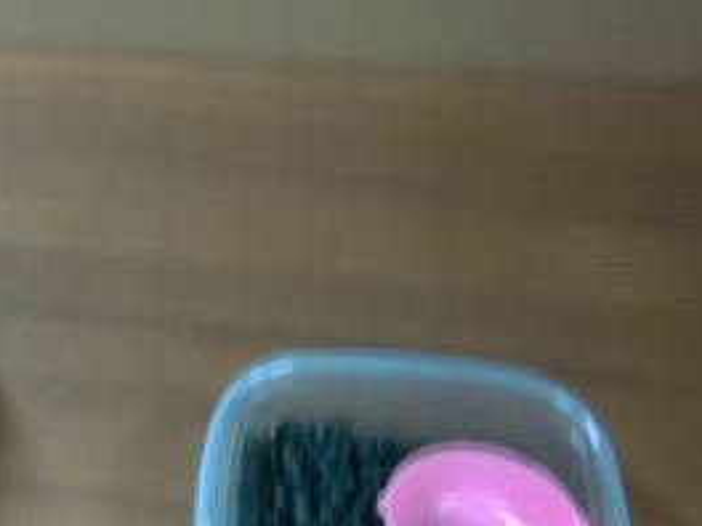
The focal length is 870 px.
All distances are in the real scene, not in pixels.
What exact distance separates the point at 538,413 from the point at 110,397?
0.20 metres

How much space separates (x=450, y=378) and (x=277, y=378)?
0.07 meters

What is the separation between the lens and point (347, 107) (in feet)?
1.91

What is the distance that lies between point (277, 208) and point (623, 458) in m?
0.23

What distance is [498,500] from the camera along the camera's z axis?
37.1 centimetres

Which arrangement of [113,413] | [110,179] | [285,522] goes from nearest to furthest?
1. [285,522]
2. [113,413]
3. [110,179]

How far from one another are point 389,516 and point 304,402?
0.06 metres

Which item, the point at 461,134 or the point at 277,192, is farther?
the point at 461,134

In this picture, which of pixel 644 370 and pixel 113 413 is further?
pixel 644 370

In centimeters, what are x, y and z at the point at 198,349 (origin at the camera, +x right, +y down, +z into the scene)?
(-8.2, 4.6, 45.0)

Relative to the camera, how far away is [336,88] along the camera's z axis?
1.949 ft

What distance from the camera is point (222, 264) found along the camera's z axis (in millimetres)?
488

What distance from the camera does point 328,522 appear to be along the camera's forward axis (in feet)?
1.20

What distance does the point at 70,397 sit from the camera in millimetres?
422

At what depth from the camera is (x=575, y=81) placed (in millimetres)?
621

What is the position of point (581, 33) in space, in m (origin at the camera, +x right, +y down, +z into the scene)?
(0.146, -0.150, 0.605)

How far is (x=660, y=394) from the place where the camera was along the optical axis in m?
0.47

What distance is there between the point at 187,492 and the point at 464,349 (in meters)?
0.17

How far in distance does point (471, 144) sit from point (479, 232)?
74 mm

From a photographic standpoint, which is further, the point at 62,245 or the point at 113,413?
the point at 62,245

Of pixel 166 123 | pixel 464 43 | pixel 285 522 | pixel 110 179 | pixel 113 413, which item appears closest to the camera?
pixel 285 522

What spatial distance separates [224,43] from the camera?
0.60 meters

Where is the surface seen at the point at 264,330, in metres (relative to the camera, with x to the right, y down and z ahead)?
(-0.048, 0.037, 0.463)
